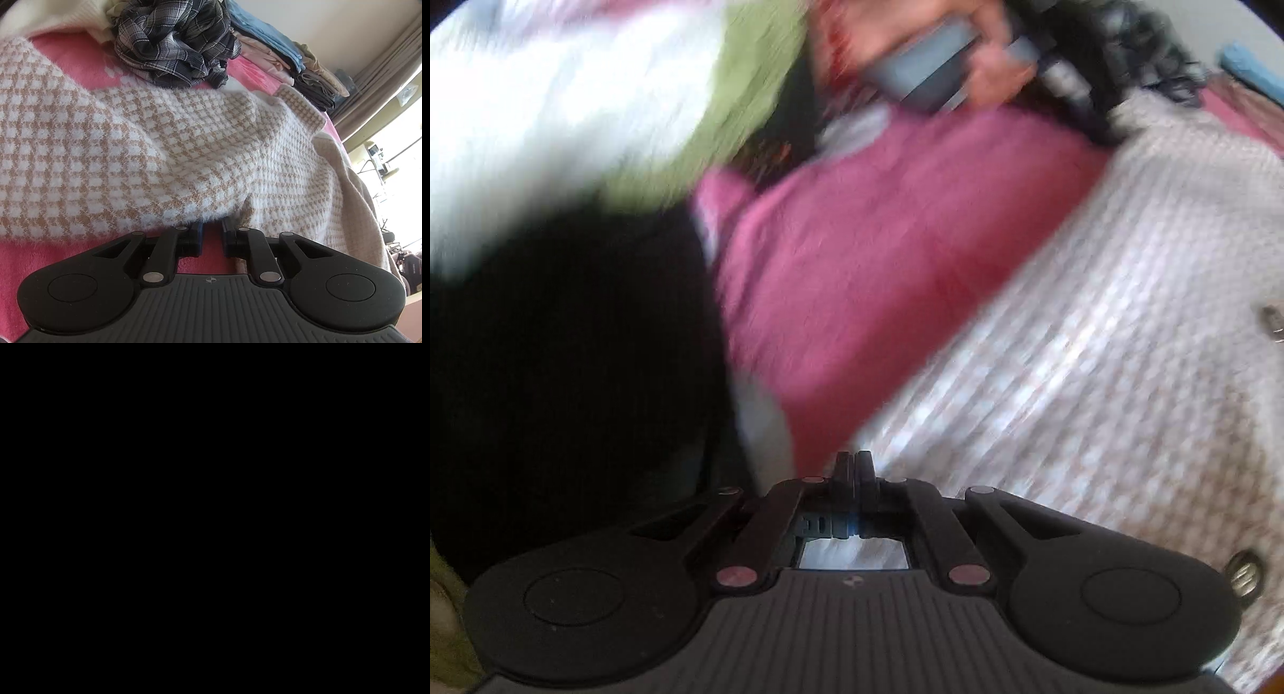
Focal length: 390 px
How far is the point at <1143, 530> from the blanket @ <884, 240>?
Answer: They're about 209 millimetres apart.
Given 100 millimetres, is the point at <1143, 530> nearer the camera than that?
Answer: No.
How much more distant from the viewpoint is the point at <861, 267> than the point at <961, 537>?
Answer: Depth difference is 161 millimetres.
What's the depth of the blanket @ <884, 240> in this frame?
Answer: It's 234 millimetres away.
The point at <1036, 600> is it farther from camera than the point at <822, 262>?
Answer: No.
